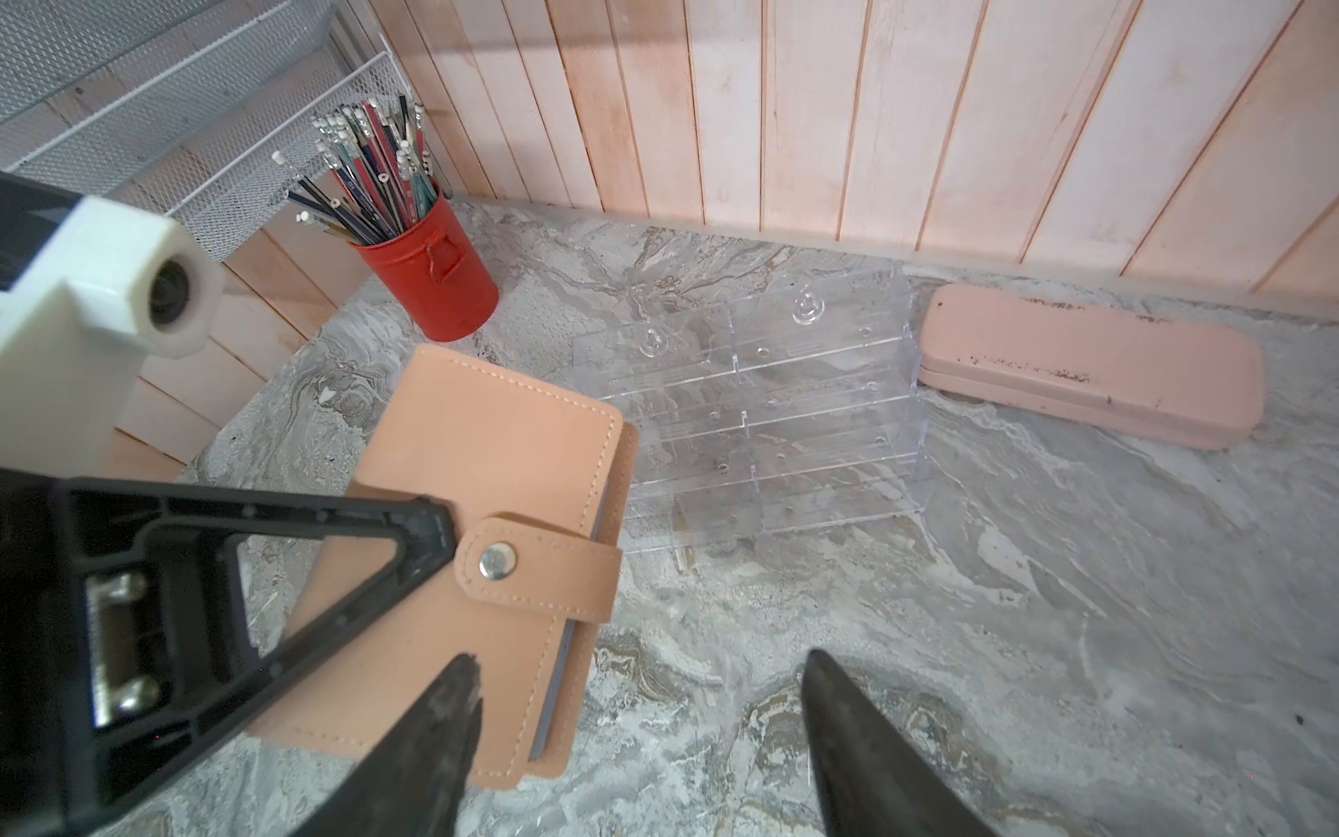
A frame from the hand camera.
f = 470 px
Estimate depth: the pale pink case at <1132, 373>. 0.276 m.
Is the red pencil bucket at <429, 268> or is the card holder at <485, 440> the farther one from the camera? The red pencil bucket.
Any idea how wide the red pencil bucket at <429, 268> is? 0.084 m.
